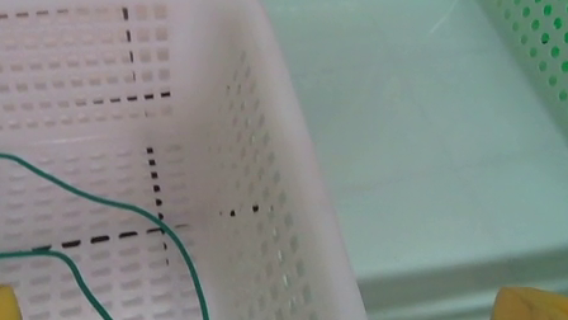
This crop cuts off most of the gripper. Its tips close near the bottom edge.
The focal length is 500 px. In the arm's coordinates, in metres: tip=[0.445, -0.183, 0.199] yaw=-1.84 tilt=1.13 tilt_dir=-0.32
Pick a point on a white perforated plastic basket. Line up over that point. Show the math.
White perforated plastic basket: pixel (474, 93)
Where the gripper would land: below the picture
Offset right in the picture: about 0.193 m
Offset up in the picture: about 0.231 m
Picture right, in the arm's axes = (cos(yaw), sin(yaw)) = (cos(-1.84), sin(-1.84)) = (-0.266, -0.964)
Picture up, in the arm's axes = (-sin(yaw), cos(yaw)) = (0.964, -0.266)
Move = offset right * picture right + offset up * picture up = 0.193 * (-0.266, -0.964) + 0.231 * (0.964, -0.266) = (0.171, -0.247) m
Goal = tip + move = (0.445, -0.183) + (0.171, -0.247) = (0.616, -0.430) m
Distance to move = sqrt(0.171^2 + (-0.247)^2) = 0.300 m
Lined up already (within 0.02 m)? 0.300 >= 0.02, so no
